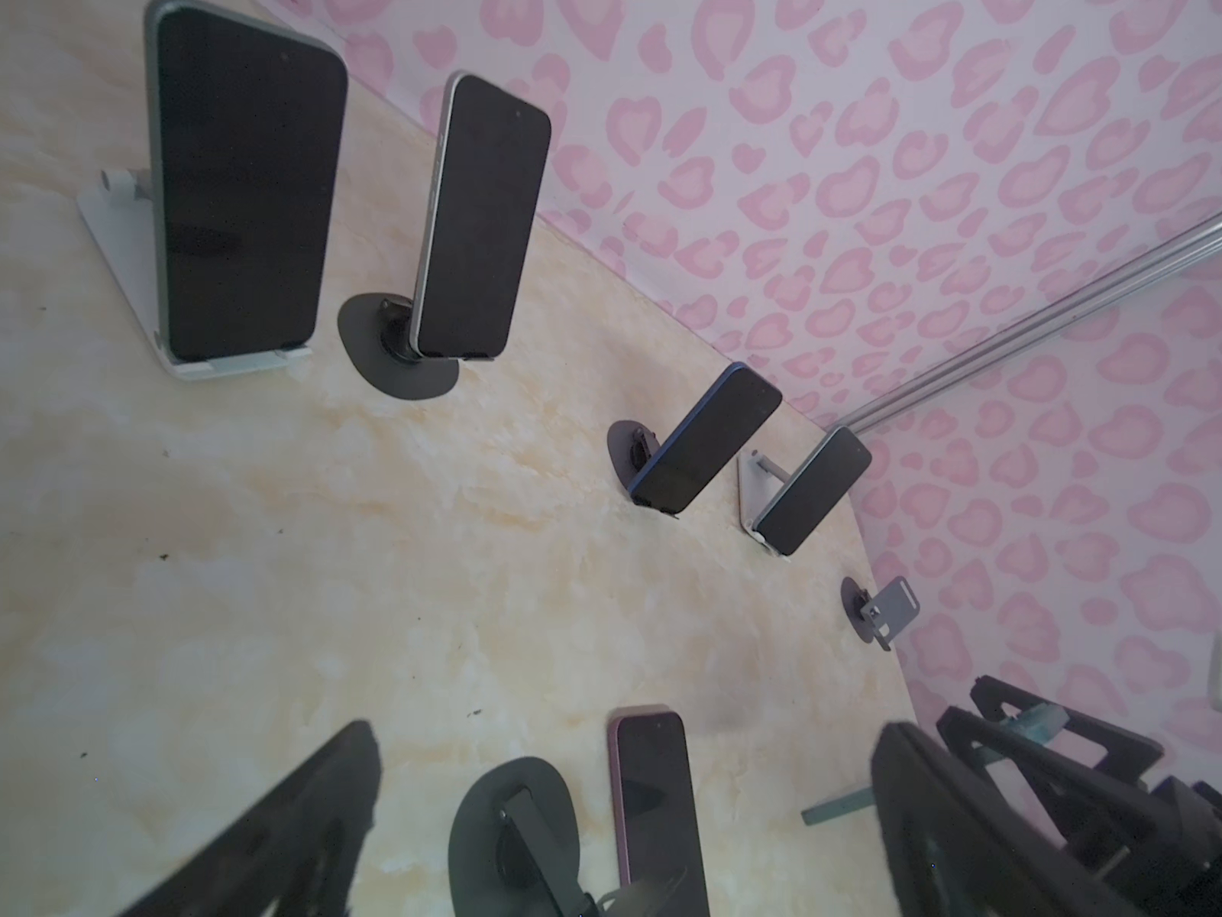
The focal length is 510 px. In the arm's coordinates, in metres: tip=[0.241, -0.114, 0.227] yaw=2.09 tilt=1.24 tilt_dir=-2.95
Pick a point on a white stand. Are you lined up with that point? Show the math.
White stand: at (117, 215)
Where the gripper would land, going straight down: (272, 824)
Offset right in the image ≈ -0.167 m
Offset up in the image ≈ 0.246 m
Image right, in the arm's axes = (cos(yaw), sin(yaw)) = (cos(2.09), sin(2.09)) = (-0.496, 0.868)
Image up, in the arm's axes = (-sin(yaw), cos(yaw)) = (-0.868, -0.496)
Move = offset right · image right + offset up · image up = -0.167 · (-0.496, 0.868) + 0.246 · (-0.868, -0.496) = (-0.131, -0.267) m
Goal = tip + move = (0.241, -0.114) + (-0.131, -0.267) = (0.110, -0.381) m
Length of the move = √((-0.131)² + (-0.267)²) = 0.297 m
Lined up (within 0.02 m)? 0.297 ≥ 0.02, so no
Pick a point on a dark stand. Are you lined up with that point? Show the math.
Dark stand: at (412, 377)
Where the gripper would land, going straight down: (272, 824)
Offset right in the image ≈ -0.002 m
Offset up in the image ≈ 0.248 m
Image right, in the arm's axes = (cos(yaw), sin(yaw)) = (cos(2.09), sin(2.09)) = (-0.496, 0.868)
Image up, in the arm's axes = (-sin(yaw), cos(yaw)) = (-0.868, -0.496)
Move = offset right · image right + offset up · image up = -0.002 · (-0.496, 0.868) + 0.248 · (-0.868, -0.496) = (-0.214, -0.125) m
Goal = tip + move = (0.241, -0.114) + (-0.214, -0.125) = (0.027, -0.239) m
Length of the move = √((-0.214)² + (-0.125)²) = 0.248 m
Lined up (within 0.02 m)? 0.248 ≥ 0.02, so no
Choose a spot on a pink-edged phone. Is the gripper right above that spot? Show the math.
Pink-edged phone: at (657, 835)
Where the gripper would land, going straight down: (272, 824)
Offset right in the image ≈ 0.228 m
Offset up in the image ≈ 0.001 m
Image right, in the arm's axes = (cos(yaw), sin(yaw)) = (cos(2.09), sin(2.09)) = (-0.496, 0.868)
Image up, in the arm's axes = (-sin(yaw), cos(yaw)) = (-0.868, -0.496)
Move = offset right · image right + offset up · image up = 0.228 · (-0.496, 0.868) + 0.001 · (-0.868, -0.496) = (-0.114, 0.197) m
Goal = tip + move = (0.241, -0.114) + (-0.114, 0.197) = (0.127, 0.083) m
Length of the move = √((-0.114)² + 0.197²) = 0.228 m
Lined up (within 0.02 m)? 0.228 ≥ 0.02, so no
